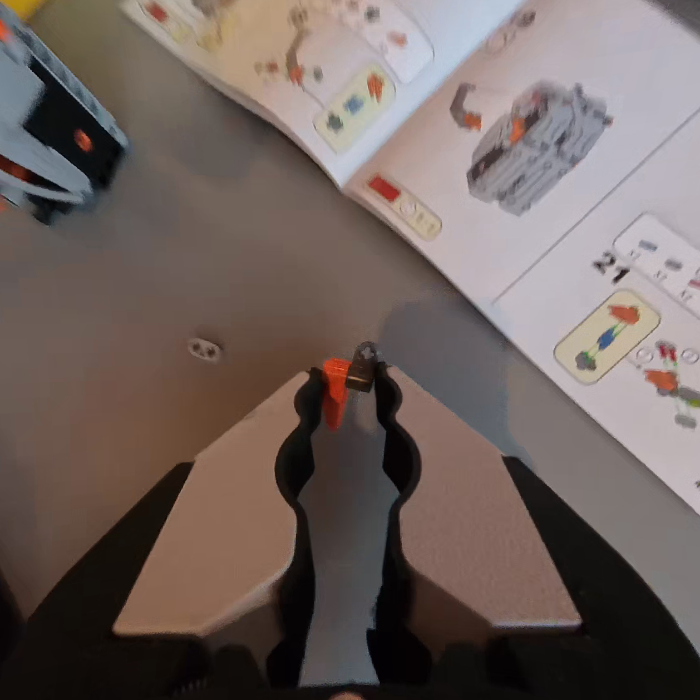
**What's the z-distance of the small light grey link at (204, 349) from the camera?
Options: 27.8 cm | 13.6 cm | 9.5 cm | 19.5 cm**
19.5 cm

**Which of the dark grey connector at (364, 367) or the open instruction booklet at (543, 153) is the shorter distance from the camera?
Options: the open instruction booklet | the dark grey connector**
the dark grey connector

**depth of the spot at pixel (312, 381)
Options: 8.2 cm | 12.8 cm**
12.8 cm

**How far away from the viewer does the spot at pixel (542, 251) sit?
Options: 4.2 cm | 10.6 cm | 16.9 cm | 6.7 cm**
16.9 cm

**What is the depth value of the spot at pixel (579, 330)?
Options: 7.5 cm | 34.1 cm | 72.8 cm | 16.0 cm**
16.0 cm

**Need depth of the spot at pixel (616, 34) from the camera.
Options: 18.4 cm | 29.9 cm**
18.4 cm

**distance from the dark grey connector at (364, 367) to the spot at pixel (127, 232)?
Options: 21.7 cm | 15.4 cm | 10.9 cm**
15.4 cm

